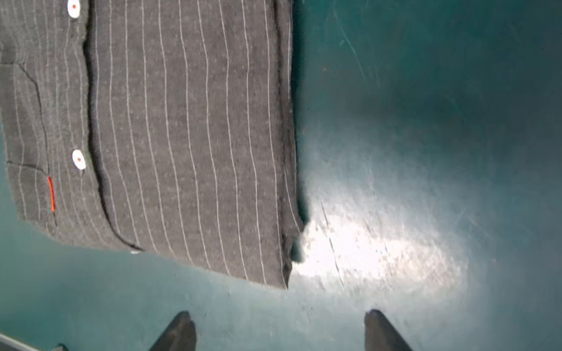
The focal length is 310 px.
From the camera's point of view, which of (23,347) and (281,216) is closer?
(281,216)

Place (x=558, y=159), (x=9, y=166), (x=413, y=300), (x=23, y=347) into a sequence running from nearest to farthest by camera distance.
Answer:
(x=558, y=159), (x=413, y=300), (x=9, y=166), (x=23, y=347)

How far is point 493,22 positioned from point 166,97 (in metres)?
0.167

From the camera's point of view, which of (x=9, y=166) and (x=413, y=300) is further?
(x=9, y=166)

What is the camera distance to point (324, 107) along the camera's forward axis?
176 mm

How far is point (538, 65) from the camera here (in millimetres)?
140

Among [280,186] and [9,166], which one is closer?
[280,186]

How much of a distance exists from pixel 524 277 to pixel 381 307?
0.073 meters

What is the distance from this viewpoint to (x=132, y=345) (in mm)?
282

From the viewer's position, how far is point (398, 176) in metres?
0.170

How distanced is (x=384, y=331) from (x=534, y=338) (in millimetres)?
135

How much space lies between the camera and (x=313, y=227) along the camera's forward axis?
7.66 inches

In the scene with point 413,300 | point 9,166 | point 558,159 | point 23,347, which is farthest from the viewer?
point 23,347

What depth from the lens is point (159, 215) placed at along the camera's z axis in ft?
0.624

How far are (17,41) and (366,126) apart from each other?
253 mm

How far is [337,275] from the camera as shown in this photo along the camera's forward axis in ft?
0.643

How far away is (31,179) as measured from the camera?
0.231 m

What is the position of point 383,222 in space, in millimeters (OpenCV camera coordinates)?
(58, 24, 179)

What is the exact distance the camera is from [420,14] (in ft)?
0.491

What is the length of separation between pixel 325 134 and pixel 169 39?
10.1cm

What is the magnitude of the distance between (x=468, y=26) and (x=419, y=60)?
2.4 centimetres

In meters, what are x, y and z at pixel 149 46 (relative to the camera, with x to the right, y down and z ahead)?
(-0.074, -0.069, 0.165)

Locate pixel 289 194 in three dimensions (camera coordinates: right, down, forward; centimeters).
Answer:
(0.5, 1.0, 18.1)
